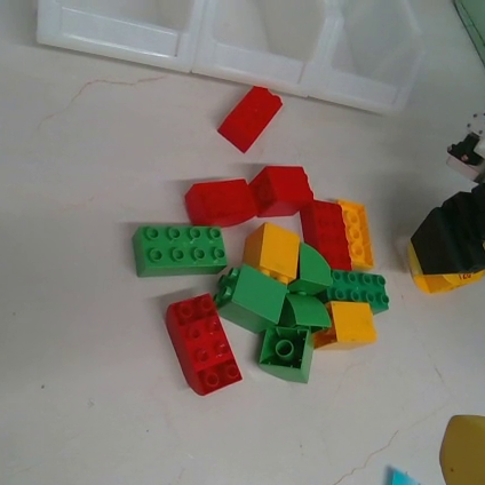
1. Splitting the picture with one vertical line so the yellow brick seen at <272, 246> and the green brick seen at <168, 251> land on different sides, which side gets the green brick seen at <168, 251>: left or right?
Left
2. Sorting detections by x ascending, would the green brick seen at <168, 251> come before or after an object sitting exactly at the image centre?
Before
